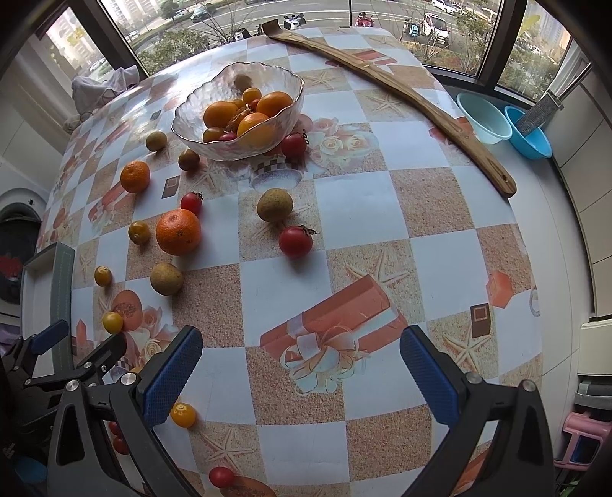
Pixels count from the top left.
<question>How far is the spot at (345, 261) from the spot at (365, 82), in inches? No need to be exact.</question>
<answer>9</answer>
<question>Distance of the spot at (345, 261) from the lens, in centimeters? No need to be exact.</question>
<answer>17</answer>
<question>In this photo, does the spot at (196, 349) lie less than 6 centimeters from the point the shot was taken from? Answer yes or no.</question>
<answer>no</answer>
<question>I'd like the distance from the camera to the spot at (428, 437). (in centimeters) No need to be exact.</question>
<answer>12</answer>
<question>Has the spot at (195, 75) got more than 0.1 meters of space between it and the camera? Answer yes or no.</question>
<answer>yes</answer>
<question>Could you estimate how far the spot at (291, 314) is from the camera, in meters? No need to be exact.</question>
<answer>0.16</answer>
